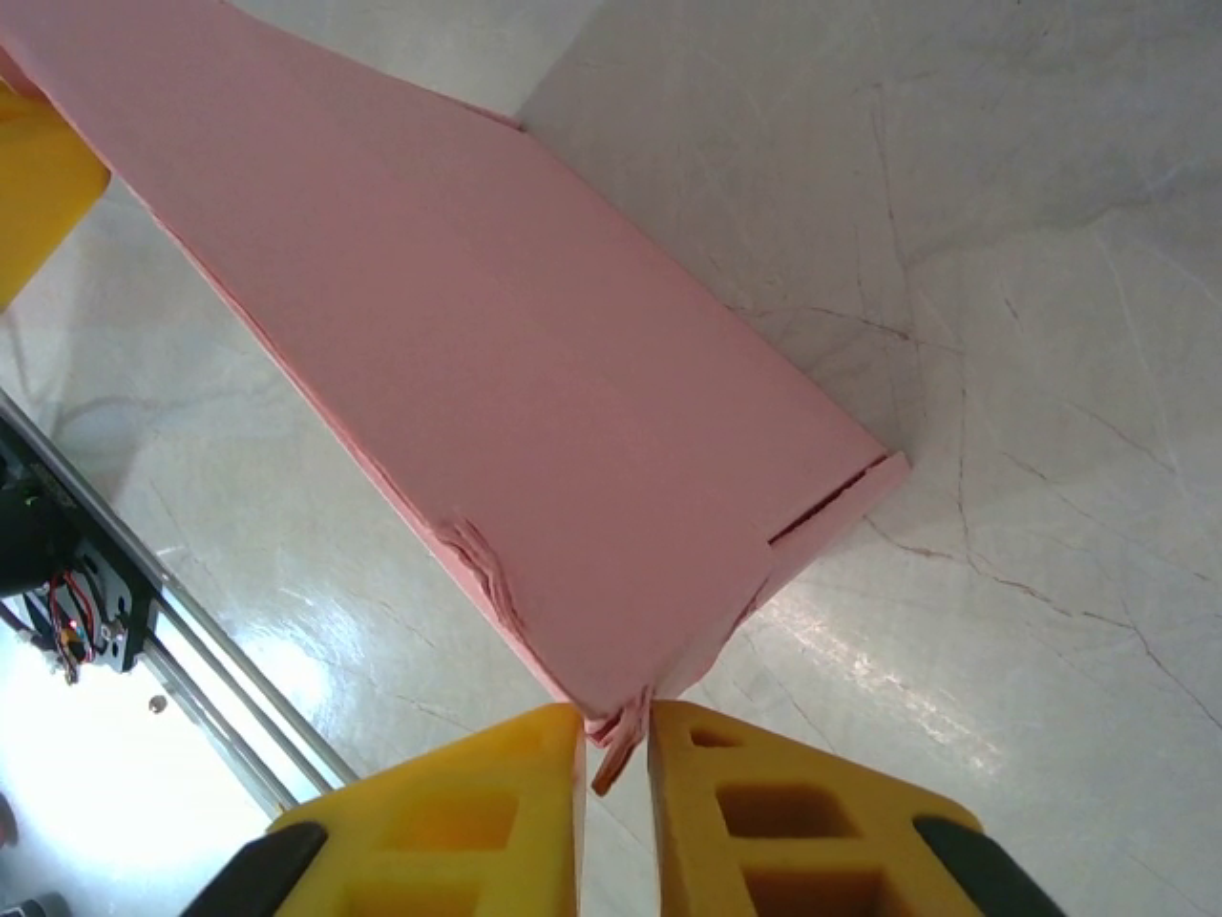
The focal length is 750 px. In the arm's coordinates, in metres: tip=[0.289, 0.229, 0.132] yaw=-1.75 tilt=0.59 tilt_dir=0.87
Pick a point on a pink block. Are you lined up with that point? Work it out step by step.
Pink block: pixel (621, 472)
Where the gripper would land: (846, 523)
Gap right in the picture: about -0.008 m
Gap up in the picture: about 0.031 m
Picture right, in the arm's axes = (cos(yaw), sin(yaw)) = (cos(-1.75), sin(-1.75)) = (-0.178, -0.984)
Picture up, in the arm's axes = (-sin(yaw), cos(yaw)) = (0.984, -0.178)
Move = gap right * picture right + gap up * picture up = -0.008 * (-0.178, -0.984) + 0.031 * (0.984, -0.178) = (0.032, 0.002) m
Target = tip + move = (0.289, 0.229) + (0.032, 0.002) = (0.321, 0.231) m
Length of the move = sqrt(0.032^2 + 0.002^2) = 0.032 m
Lined up (within 0.02 m)? 0.032 >= 0.02, so no
